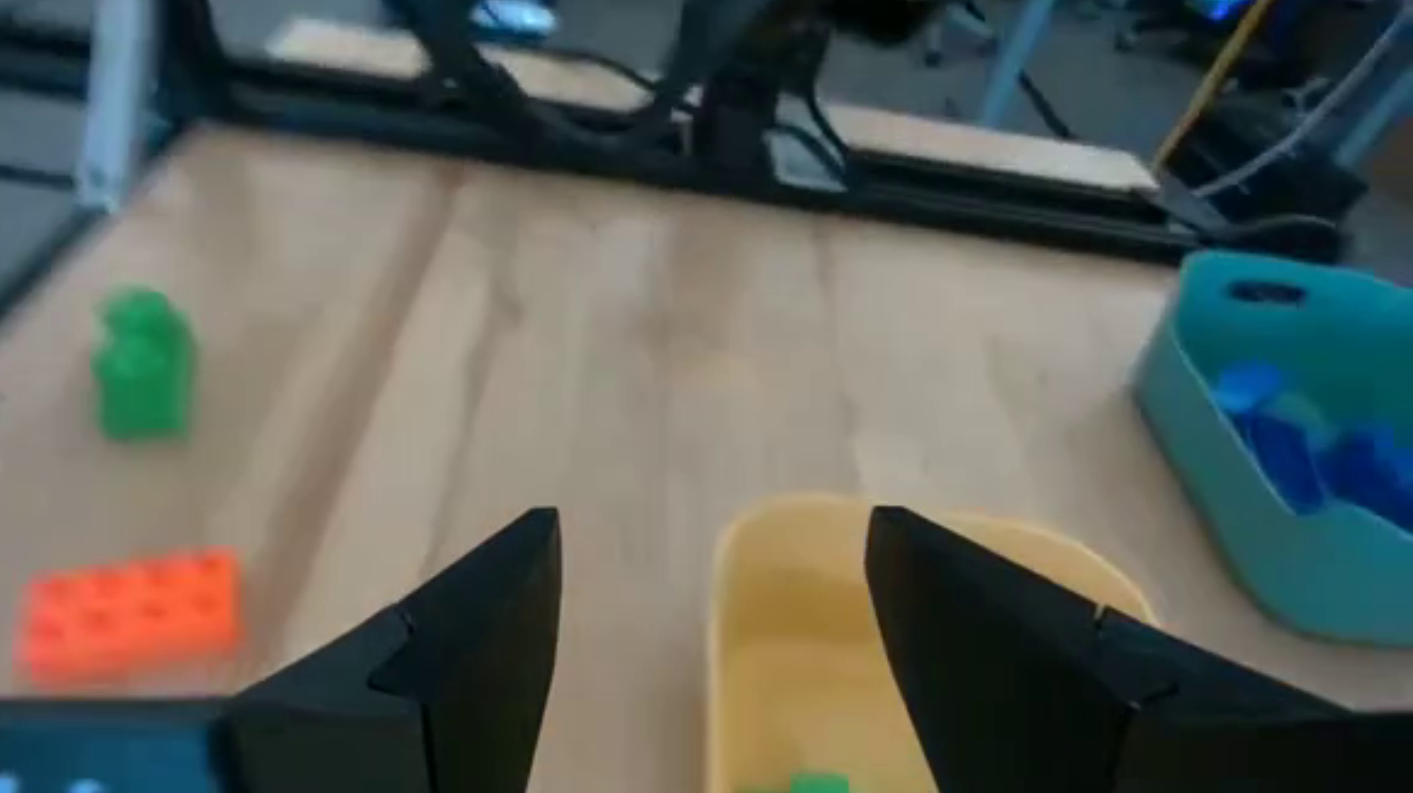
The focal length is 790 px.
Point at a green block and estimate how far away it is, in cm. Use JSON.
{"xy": [144, 361], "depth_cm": 31.6}
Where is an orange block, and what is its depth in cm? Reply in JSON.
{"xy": [127, 616], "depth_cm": 25.7}
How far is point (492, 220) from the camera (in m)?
0.48
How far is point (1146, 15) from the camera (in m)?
3.58
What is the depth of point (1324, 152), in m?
2.39
